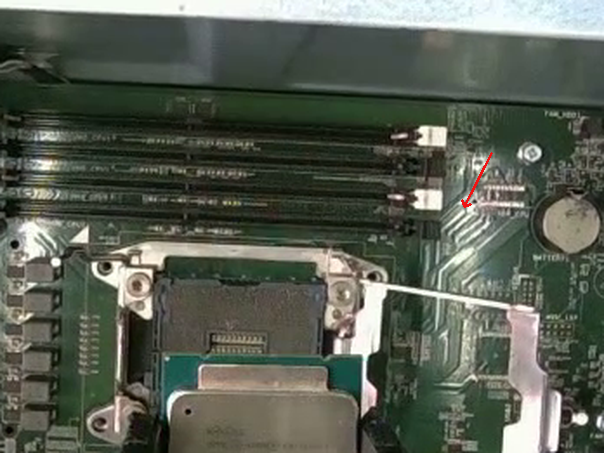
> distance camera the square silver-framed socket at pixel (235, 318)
9 inches
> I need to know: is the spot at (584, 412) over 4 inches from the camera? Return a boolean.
true
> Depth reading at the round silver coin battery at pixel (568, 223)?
10 inches
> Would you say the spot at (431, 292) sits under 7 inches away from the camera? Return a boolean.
false
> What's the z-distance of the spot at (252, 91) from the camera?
9 inches
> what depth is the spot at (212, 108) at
9 inches
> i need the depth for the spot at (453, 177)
10 inches
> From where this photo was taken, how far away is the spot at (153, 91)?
9 inches
